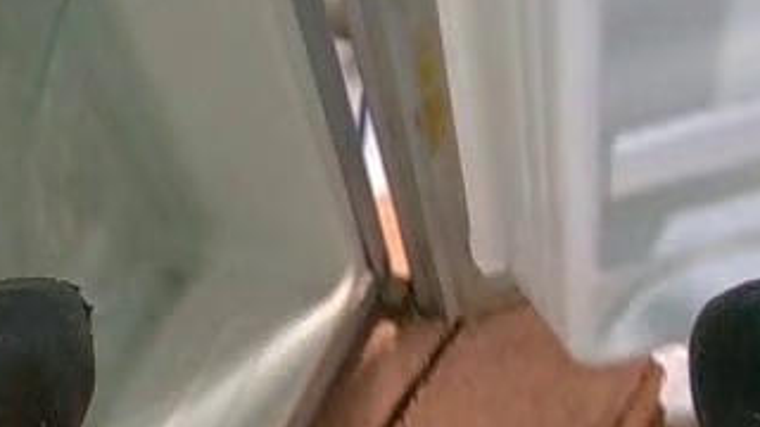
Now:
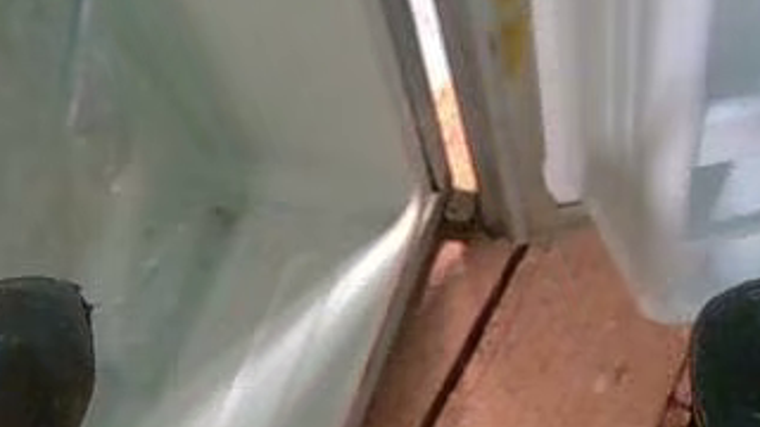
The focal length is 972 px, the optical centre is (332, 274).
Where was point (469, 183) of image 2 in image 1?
[403, 268]
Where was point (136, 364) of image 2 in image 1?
hidden
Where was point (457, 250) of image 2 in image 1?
[390, 329]
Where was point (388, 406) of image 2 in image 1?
out of view
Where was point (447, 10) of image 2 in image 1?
[376, 92]
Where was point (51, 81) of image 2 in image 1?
[19, 127]
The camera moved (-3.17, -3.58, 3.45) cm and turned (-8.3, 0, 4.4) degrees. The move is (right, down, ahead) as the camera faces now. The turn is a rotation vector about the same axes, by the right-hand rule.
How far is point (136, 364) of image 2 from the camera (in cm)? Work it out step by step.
In image 1: hidden, so can't triangulate
Estimated depth ≈ 42.8 cm
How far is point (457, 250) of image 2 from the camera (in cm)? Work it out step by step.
In image 1: (390, 329)
Lens distortion: small
Without the rotation = (390, 329) rotated by (8.3, 0, -4.4) degrees = (389, 183)
Shift in x = 389 − 457 = -68 px
Pixels from centre = 389 − 332 = 57 px
Depth = (focal length × move right − pixels from centre × move ahead) / shift = (972 × (-3.17) − 57 × 3.45) / (-68) = (-3081.24 − 196.65) / (-68) = -3277.89 / (-68) = 48.2 cm
